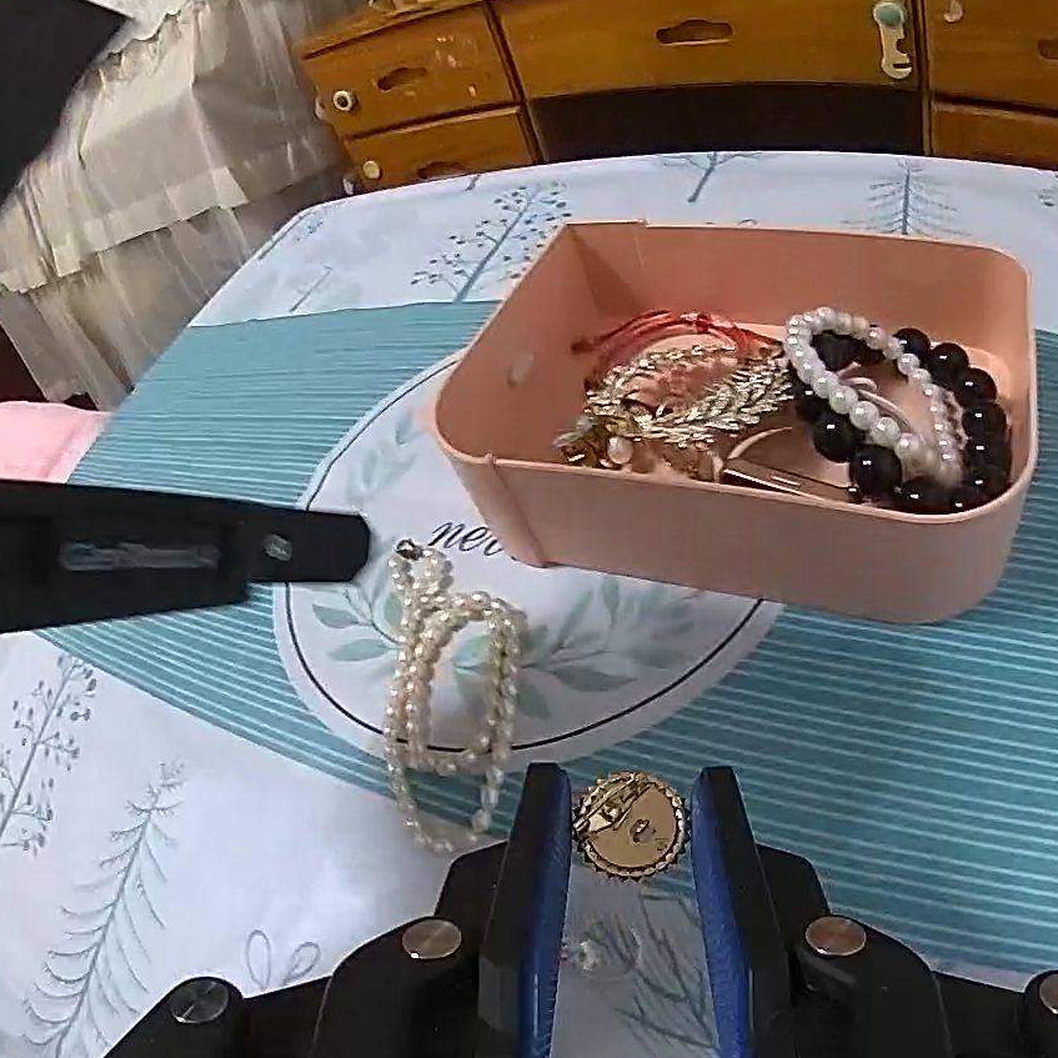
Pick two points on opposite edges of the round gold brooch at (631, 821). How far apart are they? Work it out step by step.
True span ~ 1.8 cm
Edge pixels: (631, 772), (631, 880)
Span in the image = 880 - 772 = 108 px
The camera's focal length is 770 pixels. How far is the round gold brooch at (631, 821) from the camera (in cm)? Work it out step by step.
Depth = focal length * true span / span in the image = 770 * 1.8 / 108 = 12.8 cm
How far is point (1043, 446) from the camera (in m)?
0.23
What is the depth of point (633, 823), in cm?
12.3
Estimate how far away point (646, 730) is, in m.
0.21
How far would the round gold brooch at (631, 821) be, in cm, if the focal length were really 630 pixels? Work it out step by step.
Depth = focal length * true span / span in the image = 630 * 1.8 / 108 = 10.5 cm
